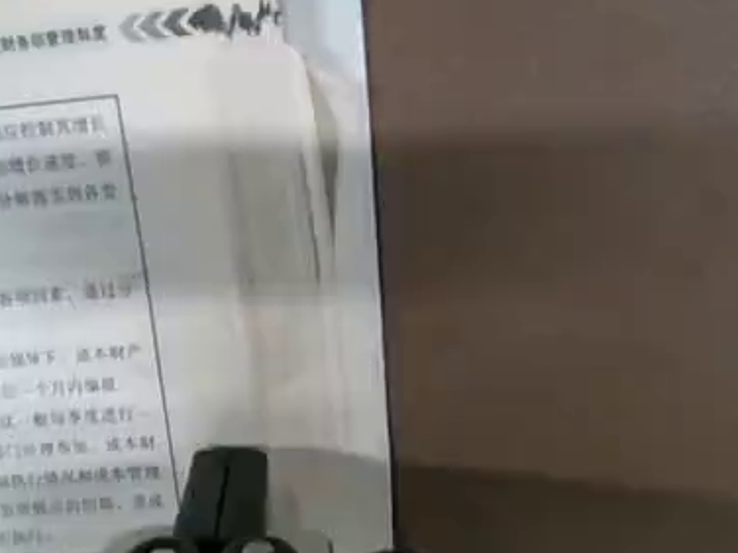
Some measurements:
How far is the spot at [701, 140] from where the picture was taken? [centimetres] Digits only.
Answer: 13.2
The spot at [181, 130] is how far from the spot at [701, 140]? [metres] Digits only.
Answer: 0.091
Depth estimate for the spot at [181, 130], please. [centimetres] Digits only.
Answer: 13.8
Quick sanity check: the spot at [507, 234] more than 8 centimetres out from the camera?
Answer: yes
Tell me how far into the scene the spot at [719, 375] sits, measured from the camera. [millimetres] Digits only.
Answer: 140
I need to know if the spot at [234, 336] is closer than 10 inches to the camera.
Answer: yes
